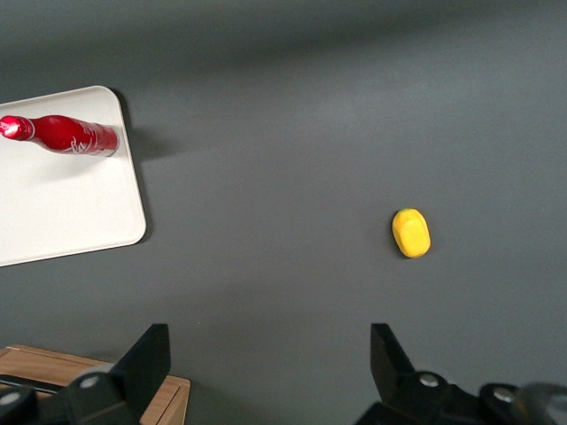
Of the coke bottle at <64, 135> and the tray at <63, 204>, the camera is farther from the tray.
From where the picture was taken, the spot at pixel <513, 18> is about 53 centimetres away.
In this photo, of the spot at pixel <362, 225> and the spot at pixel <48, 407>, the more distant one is the spot at pixel <362, 225>.
